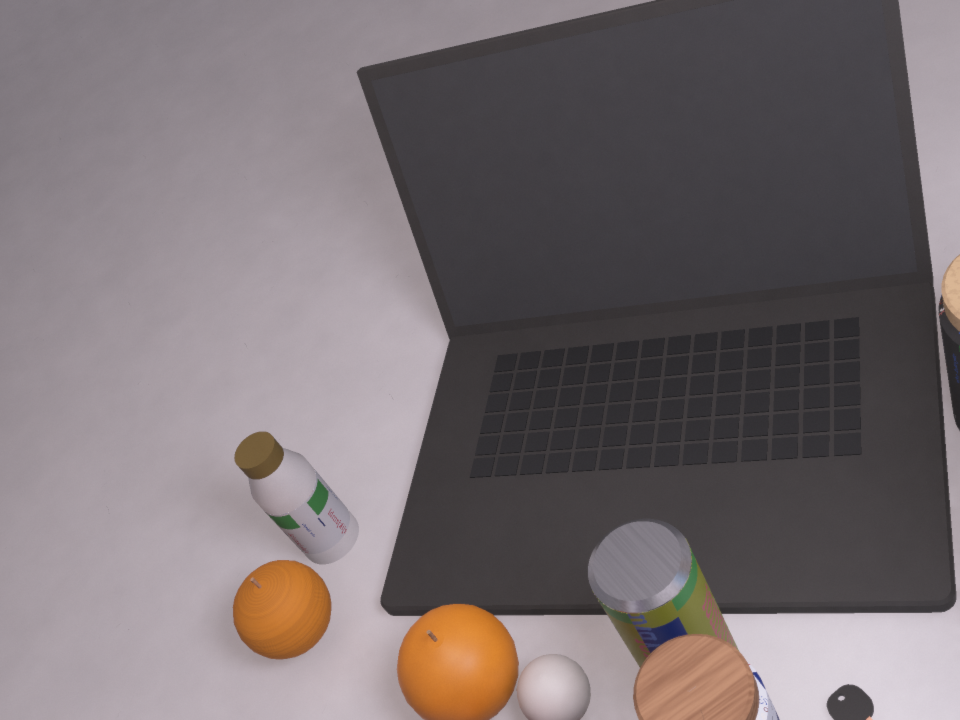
Work out how far pixel (396, 217) is from the camera's viewpoint.
105.7 centimetres

Work out how far pixel (628, 485) is from the camera's viewpoint.
75.1 centimetres

Work out how far the bottle at (297, 498) is from the camera's viewpoint.
77.0 centimetres

Work out how far the ball at (553, 689) is from the camera's viewpoint.
64.6 centimetres

Work out how far the can at (653, 587) is from the camera's viewpoint.
55.5 centimetres

Work out how far the laptop at (674, 309) is from the camera's viewpoint.
83.4 centimetres

How far is pixel (907, 517) from me, looking through this camera?
66.3 centimetres

